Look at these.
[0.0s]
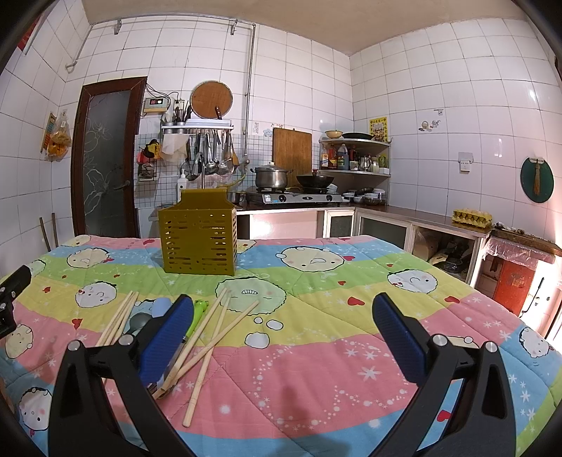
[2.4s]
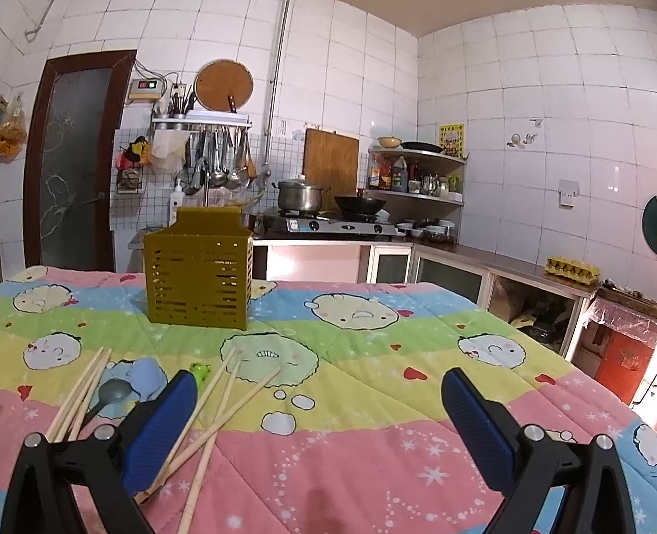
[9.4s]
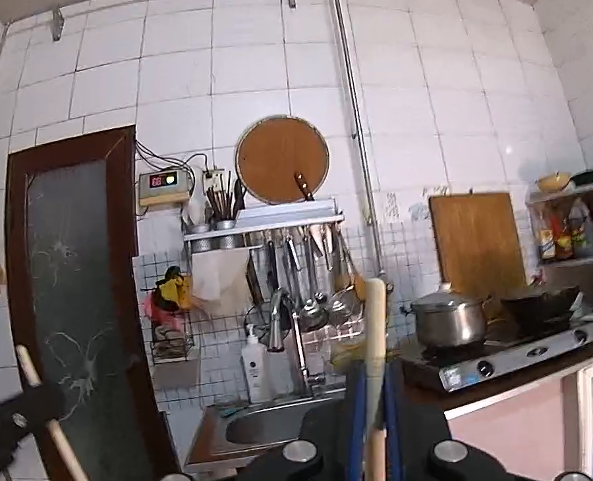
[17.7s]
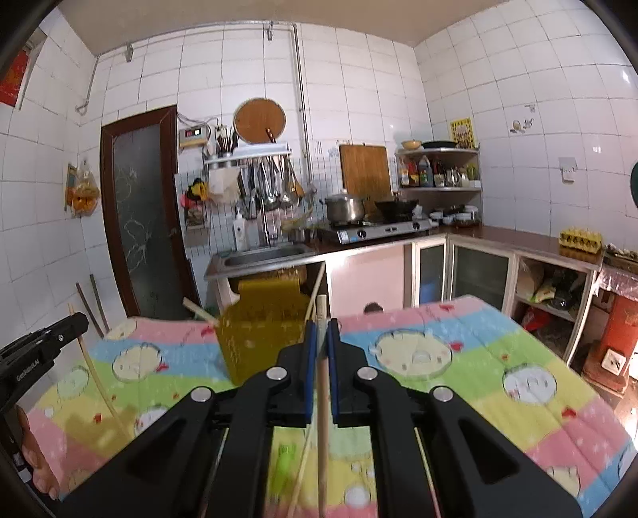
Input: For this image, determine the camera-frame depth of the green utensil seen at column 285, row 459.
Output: 22.2 centimeters.
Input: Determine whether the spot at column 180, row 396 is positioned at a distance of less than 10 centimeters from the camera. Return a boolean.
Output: False
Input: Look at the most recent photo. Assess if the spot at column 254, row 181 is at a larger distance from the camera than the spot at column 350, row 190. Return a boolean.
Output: False
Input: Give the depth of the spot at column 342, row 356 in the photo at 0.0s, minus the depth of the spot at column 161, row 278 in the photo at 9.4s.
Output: -129.0 centimeters.
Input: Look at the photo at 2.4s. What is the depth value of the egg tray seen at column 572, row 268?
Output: 113.6 centimeters.
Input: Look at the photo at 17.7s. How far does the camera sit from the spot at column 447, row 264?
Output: 156.9 centimeters.
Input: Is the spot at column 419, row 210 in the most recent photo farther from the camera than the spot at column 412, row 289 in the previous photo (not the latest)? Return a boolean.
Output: True
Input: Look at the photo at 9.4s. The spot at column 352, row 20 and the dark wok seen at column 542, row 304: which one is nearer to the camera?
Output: The dark wok seen at column 542, row 304.
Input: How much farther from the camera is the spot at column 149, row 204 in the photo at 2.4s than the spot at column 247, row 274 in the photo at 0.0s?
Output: 104.8 centimeters.
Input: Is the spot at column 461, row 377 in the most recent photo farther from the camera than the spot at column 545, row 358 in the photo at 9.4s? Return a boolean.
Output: False
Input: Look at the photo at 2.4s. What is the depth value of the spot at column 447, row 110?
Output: 206.2 centimeters.
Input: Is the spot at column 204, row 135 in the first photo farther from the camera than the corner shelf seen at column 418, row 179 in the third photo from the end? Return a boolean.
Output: False
